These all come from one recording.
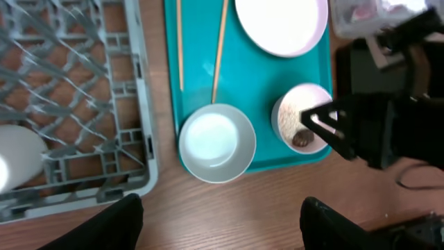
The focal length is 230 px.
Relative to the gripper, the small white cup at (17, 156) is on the left.
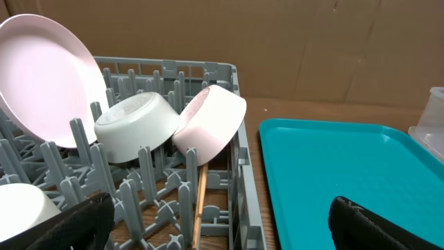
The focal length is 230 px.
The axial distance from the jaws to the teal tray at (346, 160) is 25.4 cm.
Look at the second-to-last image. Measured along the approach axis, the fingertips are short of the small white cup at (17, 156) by 13.0 cm.
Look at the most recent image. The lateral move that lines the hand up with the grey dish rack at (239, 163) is 1.7 cm to the right.
